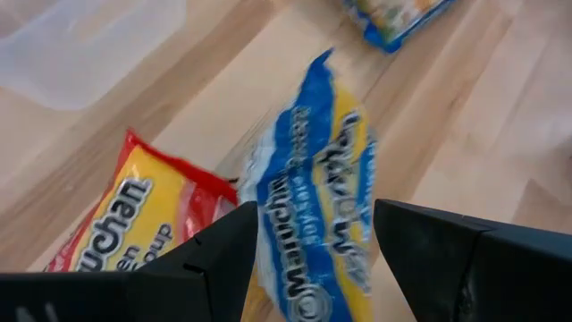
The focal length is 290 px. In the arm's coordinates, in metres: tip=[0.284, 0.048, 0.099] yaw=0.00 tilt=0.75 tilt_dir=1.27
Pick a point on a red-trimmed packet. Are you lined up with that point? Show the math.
Red-trimmed packet: pixel (135, 215)
Where the gripper would land if it went straight down: (307, 219)
Gap right in the picture ~ -0.075 m
Gap up in the picture ~ 0.006 m
Picture right, in the arm's axes = (cos(yaw), sin(yaw)) = (cos(0.00), sin(0.00)) = (1.000, 0.000)
Picture up, in the arm's axes = (-sin(yaw), cos(yaw)) = (0.000, 1.000)
Move = gap right * picture right + gap up * picture up = -0.075 * (1.000, 0.000) + 0.006 * (0.000, 1.000) = (-0.075, 0.006) m
New position = tip + move = (0.284, 0.048) + (-0.075, 0.006) = (0.209, 0.054) m
Length of the move = sqrt((-0.075)**2 + 0.006**2) = 0.075 m
Lined up (within 0.02 m)? 0.075 >= 0.02, so no
